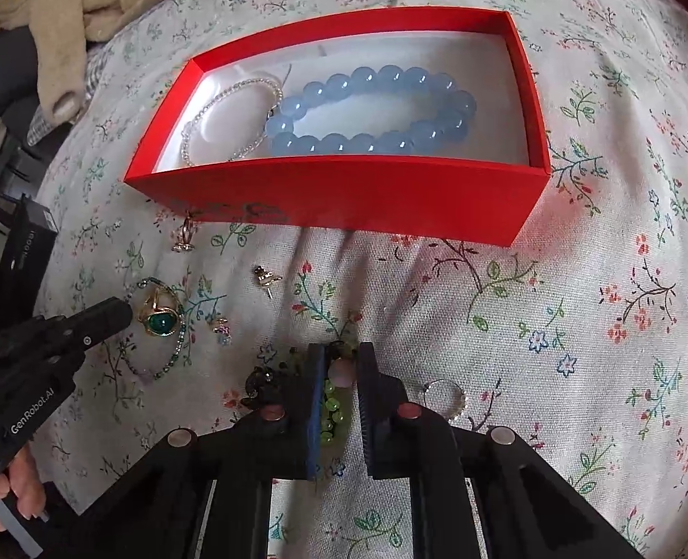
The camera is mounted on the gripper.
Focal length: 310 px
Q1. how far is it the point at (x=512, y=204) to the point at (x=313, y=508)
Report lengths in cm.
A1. 14.1 centimetres.

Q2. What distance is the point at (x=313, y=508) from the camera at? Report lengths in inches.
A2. 4.1 inches.

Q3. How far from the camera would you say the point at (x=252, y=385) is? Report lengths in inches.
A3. 5.1 inches.

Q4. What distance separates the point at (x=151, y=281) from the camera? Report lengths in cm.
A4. 16.6 centimetres.

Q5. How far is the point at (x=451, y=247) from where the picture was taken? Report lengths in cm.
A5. 12.1 centimetres.

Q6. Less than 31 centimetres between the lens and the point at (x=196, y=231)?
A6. Yes.

